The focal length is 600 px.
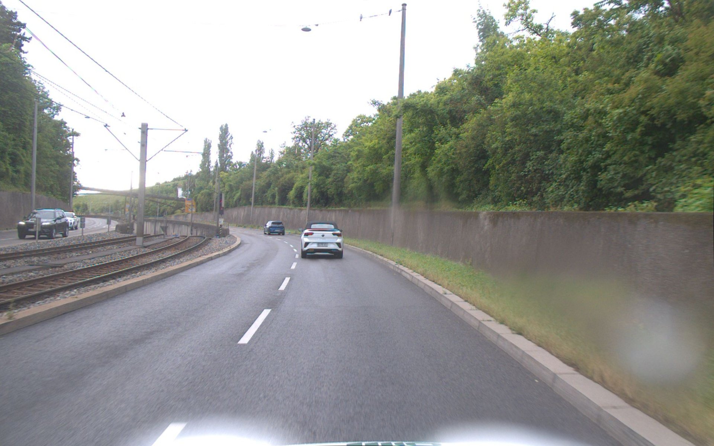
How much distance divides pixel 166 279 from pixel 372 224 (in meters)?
22.8

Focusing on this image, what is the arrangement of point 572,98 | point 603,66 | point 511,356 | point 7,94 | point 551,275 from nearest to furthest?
1. point 511,356
2. point 551,275
3. point 603,66
4. point 572,98
5. point 7,94

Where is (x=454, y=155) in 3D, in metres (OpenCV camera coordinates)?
(3.46, -2.30, 22.72)

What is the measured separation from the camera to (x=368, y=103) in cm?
3639

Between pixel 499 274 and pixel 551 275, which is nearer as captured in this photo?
pixel 551 275

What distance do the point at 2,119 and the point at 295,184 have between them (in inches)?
1224

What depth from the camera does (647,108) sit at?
9.83 metres

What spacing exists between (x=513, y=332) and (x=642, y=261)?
1756mm

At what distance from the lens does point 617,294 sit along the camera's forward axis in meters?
7.78

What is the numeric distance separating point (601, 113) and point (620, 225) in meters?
3.82

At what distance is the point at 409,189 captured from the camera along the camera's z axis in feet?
112

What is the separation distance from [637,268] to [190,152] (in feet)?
96.8

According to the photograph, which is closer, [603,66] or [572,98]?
[603,66]

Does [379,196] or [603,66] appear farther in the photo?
[379,196]

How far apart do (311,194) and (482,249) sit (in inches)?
1998

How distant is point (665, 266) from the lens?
6775mm

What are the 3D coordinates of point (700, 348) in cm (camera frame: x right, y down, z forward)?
(322, 118, 574)

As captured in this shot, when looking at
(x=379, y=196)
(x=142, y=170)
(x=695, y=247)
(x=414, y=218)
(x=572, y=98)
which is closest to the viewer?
(x=695, y=247)

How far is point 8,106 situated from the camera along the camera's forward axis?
6299 cm

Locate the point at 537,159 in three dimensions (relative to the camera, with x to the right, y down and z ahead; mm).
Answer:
(4121, -1354, 14162)

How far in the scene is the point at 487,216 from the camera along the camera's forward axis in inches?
582

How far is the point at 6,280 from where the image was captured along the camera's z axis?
1532 centimetres

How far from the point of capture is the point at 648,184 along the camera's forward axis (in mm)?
10265
